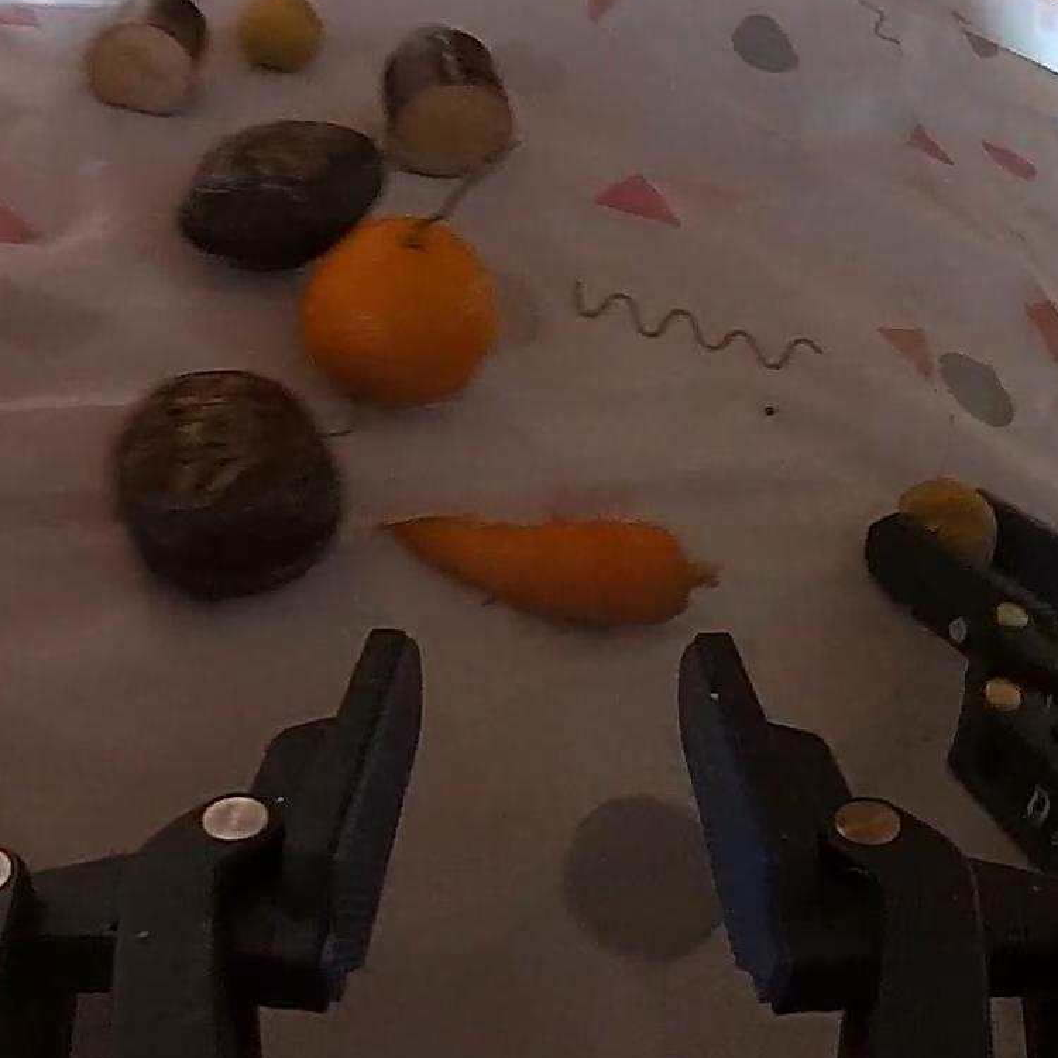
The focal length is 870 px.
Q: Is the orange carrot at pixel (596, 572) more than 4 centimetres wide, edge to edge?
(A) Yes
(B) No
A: B
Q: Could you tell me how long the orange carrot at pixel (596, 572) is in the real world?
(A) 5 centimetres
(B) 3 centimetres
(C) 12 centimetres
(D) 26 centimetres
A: A
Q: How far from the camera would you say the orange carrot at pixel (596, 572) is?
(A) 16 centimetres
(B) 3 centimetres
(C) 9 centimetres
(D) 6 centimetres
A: A
